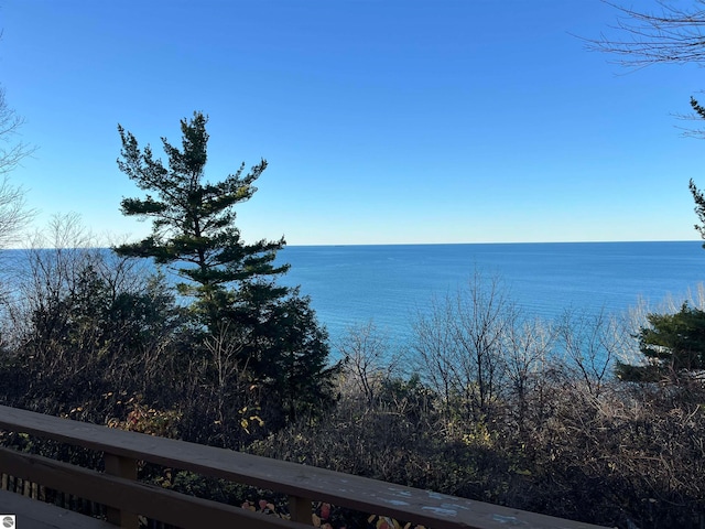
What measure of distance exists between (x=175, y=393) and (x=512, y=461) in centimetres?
599

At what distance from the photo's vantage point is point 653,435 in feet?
16.6

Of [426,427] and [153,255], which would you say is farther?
[153,255]

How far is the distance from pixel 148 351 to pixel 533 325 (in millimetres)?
20806

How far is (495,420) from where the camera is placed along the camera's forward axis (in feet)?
27.4

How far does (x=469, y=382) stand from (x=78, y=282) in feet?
45.8

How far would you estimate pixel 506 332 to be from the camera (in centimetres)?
1936

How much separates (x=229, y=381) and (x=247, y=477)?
37.1 ft

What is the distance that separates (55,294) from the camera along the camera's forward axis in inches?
483

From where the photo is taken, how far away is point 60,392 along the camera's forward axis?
262 inches

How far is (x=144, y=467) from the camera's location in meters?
3.83

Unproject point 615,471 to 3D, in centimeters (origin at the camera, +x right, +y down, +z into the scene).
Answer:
(294, 231, 479)

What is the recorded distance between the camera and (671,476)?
4453mm

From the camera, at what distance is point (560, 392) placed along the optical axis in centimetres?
793

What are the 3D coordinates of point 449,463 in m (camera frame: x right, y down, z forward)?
(1.12, 2.28, 4.91)

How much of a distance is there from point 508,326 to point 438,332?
10.5ft

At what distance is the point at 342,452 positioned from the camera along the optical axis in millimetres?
5094

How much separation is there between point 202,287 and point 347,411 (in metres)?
8.56

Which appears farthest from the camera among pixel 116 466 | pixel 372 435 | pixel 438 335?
pixel 438 335

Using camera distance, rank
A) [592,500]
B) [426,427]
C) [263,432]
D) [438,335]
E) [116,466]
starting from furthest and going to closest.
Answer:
[438,335] → [263,432] → [426,427] → [592,500] → [116,466]

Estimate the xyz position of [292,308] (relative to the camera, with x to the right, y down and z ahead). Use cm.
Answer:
(-234, 170, 1667)

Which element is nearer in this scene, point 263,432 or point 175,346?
point 263,432

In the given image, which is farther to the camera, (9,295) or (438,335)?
(438,335)
